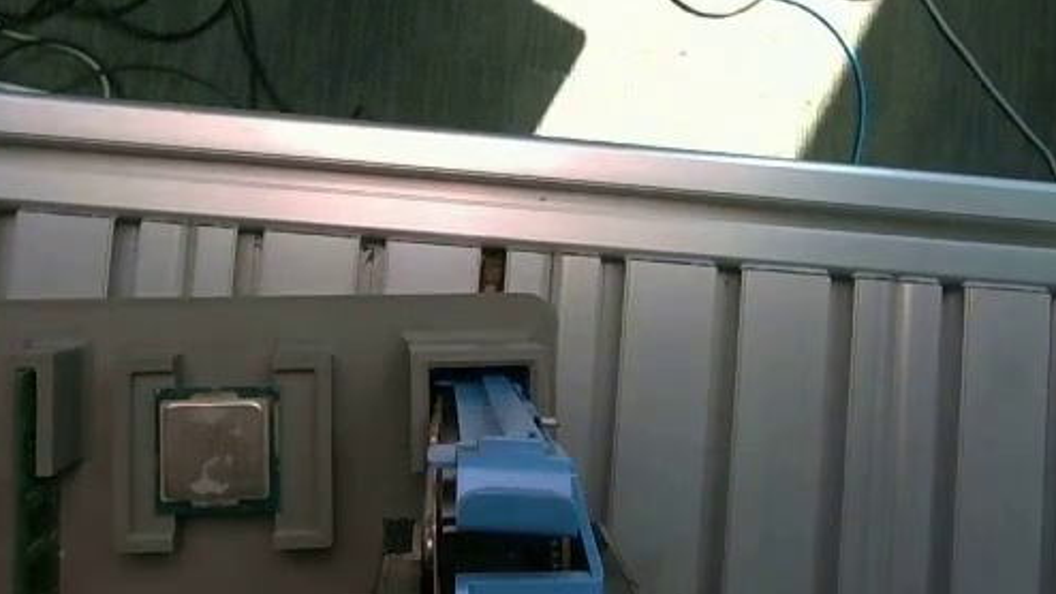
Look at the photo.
Not the length, the width: how wide is the small chip?

Roughly 34 millimetres

What is the depth value of the small chip?

Roughly 250 millimetres

